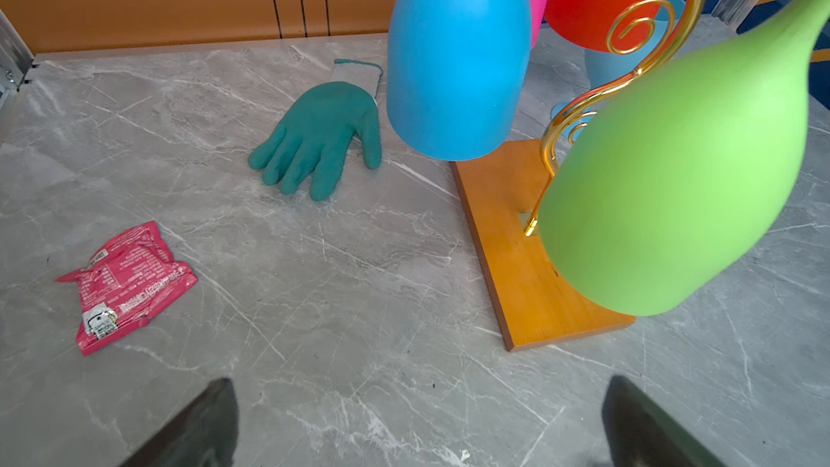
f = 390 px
Moving rightward in the image from the teal glove, is the gripper heading toward or away from the pink packet at [134, 279]?
away from
Suppose a light puff of air blows the pink packet at [134, 279] slightly toward the camera's left. Do the pink packet at [134, 279] and the teal glove end up closer together or further apart?
further apart
If y grows downward from the top of the photo, does the teal glove have a smaller y than the pink packet at [134, 279]?
yes
If you index the photo as a matrix with rows counted from the top, does the teal glove sit in an earlier row than the pink packet at [134, 279]?
yes
